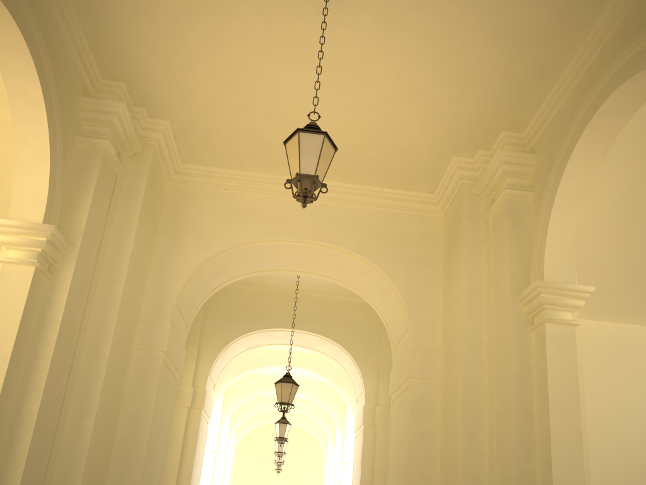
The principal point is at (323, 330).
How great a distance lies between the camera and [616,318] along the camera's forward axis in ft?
44.1

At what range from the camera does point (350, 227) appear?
8.83 m

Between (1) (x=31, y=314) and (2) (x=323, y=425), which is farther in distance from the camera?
(2) (x=323, y=425)

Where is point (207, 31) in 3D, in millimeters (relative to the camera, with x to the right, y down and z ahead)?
(-1305, -3383, 6260)

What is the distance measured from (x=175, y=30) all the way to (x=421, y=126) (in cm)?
328

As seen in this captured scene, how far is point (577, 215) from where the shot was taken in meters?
6.33

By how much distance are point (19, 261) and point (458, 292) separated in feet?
17.9

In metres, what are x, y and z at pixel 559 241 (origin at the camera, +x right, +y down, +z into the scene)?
(2.74, -1.03, 6.38)

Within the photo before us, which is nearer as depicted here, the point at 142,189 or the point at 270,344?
the point at 142,189

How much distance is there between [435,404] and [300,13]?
5285 mm

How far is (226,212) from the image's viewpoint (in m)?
8.73

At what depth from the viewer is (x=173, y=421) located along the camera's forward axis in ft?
39.2

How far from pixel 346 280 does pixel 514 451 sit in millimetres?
4586

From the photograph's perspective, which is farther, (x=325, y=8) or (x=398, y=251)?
(x=398, y=251)

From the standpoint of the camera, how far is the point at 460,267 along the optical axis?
774 cm

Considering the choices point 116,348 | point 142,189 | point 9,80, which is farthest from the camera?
point 142,189

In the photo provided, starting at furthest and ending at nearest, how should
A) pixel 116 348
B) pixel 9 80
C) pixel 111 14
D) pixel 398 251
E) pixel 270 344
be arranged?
pixel 270 344 → pixel 398 251 → pixel 116 348 → pixel 111 14 → pixel 9 80

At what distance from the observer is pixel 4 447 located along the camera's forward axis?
5.68 metres

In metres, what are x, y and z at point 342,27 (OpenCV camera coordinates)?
(0.22, -3.32, 6.05)

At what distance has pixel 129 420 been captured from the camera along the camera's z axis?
7.60 metres

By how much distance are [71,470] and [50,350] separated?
1.44 m

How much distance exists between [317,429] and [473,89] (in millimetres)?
23752

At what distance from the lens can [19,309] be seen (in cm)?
580
